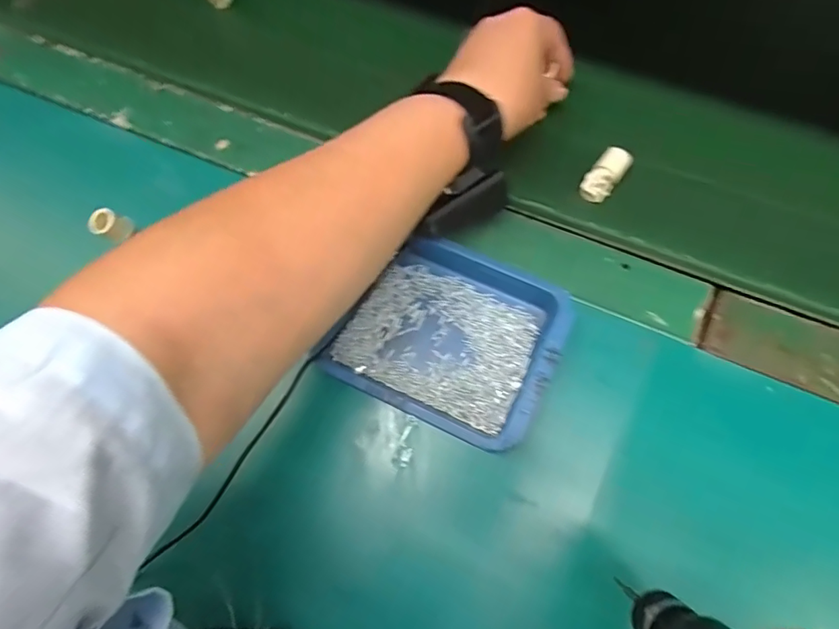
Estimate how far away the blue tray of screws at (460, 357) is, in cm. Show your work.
Edge pixels: (363, 296), (547, 381)
Real span ≈ 13.8 cm
Apparent span = √((547 - 363)² + (381 - 296)²) = 203 px
Focal length ≈ 510 px
Distance = focal length × real span / apparent span = 510 × 13.8 / 203 = 34.7 cm
